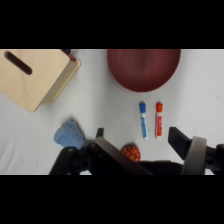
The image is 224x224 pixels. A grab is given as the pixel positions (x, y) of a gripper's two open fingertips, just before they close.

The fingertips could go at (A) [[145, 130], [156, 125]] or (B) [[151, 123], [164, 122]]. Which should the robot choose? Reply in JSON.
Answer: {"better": "B", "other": "finger_hits_object"}

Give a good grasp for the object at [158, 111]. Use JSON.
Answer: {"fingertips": [[152, 121], [164, 120]]}

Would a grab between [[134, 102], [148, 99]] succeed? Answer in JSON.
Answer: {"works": false, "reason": "slips"}

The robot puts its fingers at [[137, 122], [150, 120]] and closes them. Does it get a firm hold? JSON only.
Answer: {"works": true}

